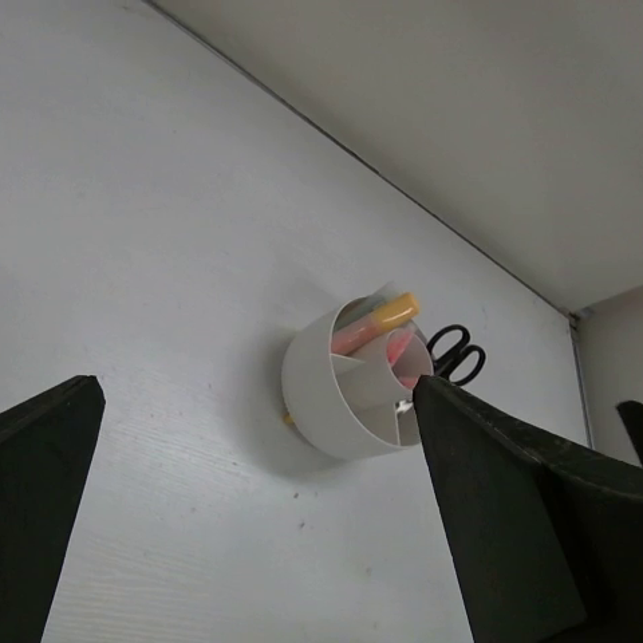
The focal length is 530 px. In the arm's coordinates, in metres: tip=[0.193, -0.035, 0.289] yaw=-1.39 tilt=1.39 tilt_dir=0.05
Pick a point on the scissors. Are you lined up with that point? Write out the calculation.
Scissors: at (449, 362)
Spot straight below the gripper: (38, 507)
Gap right in the picture ~ 0.320 m
Gap up in the picture ~ 0.141 m
Picture right, in the arm's axes = (cos(yaw), sin(yaw)) = (cos(-1.39), sin(-1.39)) = (0.180, -0.984)
Picture up, in the arm's axes = (-sin(yaw), cos(yaw)) = (0.984, 0.180)
Move = gap right * picture right + gap up * picture up = 0.320 * (0.180, -0.984) + 0.141 * (0.984, 0.180) = (0.196, -0.289) m
New position = tip + move = (0.193, -0.035) + (0.196, -0.289) = (0.389, -0.324) m
Distance to move = sqrt(0.196**2 + (-0.289)**2) = 0.349 m
Lined up (within 0.02 m)? 0.349 >= 0.02, so no
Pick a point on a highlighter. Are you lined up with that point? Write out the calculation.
Highlighter: at (398, 311)
Spot straight below the gripper: (38, 507)
Gap right in the picture ~ 0.246 m
Gap up in the picture ~ 0.169 m
Picture right, in the arm's axes = (cos(yaw), sin(yaw)) = (cos(-1.39), sin(-1.39)) = (0.180, -0.984)
Picture up, in the arm's axes = (-sin(yaw), cos(yaw)) = (0.984, 0.180)
Move = gap right * picture right + gap up * picture up = 0.246 * (0.180, -0.984) + 0.169 * (0.984, 0.180) = (0.211, -0.212) m
New position = tip + move = (0.193, -0.035) + (0.211, -0.212) = (0.404, -0.247) m
Distance to move = sqrt(0.211**2 + (-0.212)**2) = 0.299 m
Lined up (within 0.02 m)? 0.299 >= 0.02, so no
